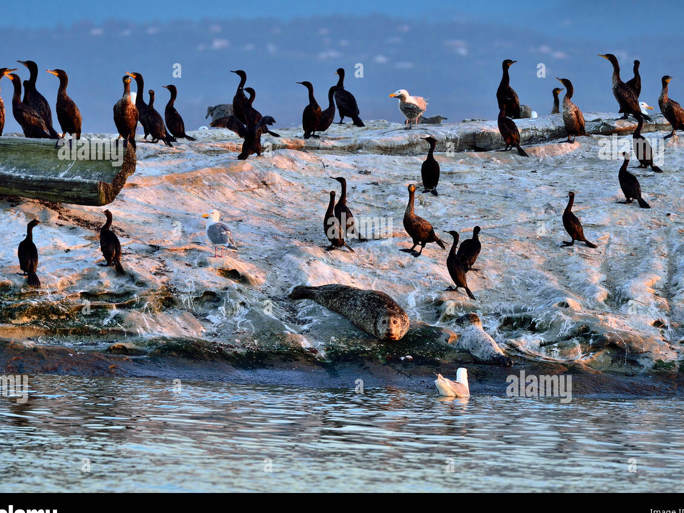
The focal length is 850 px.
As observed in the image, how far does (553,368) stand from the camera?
11728mm

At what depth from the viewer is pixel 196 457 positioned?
6.03 m

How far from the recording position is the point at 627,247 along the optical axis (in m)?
16.0

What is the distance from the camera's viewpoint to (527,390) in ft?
36.4

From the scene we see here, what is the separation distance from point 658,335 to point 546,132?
504 inches

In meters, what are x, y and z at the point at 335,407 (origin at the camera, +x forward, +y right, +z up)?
(8.76, -0.07, -1.56)

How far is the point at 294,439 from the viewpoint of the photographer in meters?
6.79

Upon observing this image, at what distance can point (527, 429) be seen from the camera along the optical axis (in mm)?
7694

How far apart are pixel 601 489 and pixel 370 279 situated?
885 cm

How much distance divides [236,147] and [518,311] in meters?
10.7

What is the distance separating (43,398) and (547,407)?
536cm

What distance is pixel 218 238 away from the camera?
557 inches

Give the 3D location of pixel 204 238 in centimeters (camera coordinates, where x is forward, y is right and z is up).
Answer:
(1509, -243, 31)

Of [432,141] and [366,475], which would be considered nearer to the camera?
[366,475]

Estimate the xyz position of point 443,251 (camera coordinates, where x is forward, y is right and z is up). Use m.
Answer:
(15.72, 1.89, 0.10)

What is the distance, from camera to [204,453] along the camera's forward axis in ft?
20.2

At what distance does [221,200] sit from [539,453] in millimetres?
11995

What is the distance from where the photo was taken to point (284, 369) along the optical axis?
37.0 feet

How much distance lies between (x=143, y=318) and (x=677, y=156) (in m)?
15.6

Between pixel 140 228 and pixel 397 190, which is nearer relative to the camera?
pixel 140 228
